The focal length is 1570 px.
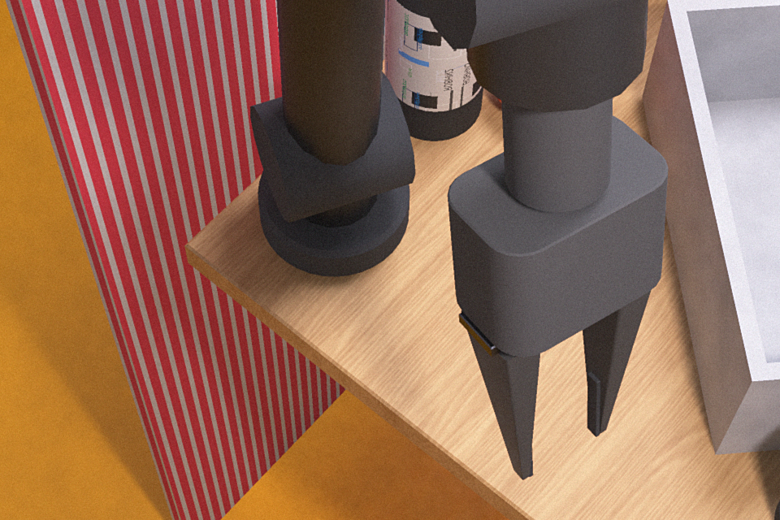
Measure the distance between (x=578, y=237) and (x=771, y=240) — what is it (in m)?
0.593

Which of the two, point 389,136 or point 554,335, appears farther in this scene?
point 389,136

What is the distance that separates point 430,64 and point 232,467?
0.886 m

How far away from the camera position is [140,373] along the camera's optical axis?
1.501 meters

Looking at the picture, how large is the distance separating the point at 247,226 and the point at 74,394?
957 mm

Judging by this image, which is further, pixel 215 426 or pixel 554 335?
pixel 215 426

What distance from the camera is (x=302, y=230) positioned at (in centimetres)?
112.0

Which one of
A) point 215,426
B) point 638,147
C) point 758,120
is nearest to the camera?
point 638,147

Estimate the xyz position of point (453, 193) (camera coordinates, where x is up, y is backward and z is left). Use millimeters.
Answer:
(26, -618, -25)

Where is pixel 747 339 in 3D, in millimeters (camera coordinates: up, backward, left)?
(-50, -986, -225)

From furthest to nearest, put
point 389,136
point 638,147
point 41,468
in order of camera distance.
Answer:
point 41,468
point 389,136
point 638,147

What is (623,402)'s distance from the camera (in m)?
1.095

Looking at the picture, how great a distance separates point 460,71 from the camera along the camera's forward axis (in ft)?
3.699

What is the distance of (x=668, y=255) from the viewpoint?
1.153m

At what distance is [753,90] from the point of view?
47.55 inches

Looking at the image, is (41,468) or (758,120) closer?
(758,120)

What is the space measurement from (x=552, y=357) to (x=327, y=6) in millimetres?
345

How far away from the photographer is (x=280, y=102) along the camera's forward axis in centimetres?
106.0

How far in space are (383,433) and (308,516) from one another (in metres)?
0.147

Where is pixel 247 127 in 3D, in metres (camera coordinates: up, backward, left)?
(0.116, -1.366, 0.124)

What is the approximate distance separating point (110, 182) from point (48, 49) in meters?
0.193

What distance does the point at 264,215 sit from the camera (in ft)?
3.701

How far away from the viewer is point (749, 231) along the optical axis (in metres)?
1.160
